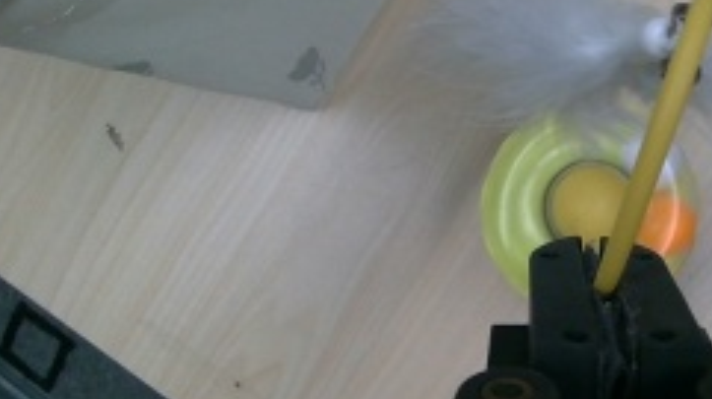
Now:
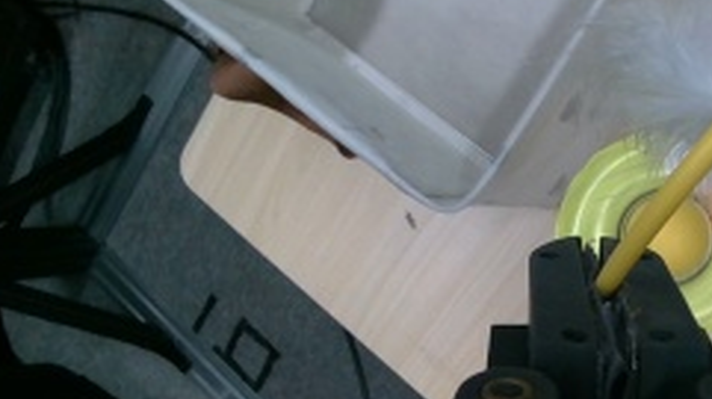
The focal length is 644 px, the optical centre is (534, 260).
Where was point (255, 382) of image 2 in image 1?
[45, 380]
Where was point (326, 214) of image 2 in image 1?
out of view
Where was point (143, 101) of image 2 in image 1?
out of view
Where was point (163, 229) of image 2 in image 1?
out of view
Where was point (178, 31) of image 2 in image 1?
out of view
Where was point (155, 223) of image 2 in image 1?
out of view
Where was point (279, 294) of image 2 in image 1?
hidden
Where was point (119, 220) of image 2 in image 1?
out of view
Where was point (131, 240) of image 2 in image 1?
out of view
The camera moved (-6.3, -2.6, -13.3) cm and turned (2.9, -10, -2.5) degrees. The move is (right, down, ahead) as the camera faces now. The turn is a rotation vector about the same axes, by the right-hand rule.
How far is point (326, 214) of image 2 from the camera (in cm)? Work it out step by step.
In image 1: out of view, so can't triangulate
Depth ≈ 54.3 cm
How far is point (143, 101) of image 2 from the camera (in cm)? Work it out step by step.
In image 1: out of view, so can't triangulate
Depth ≈ 136.1 cm
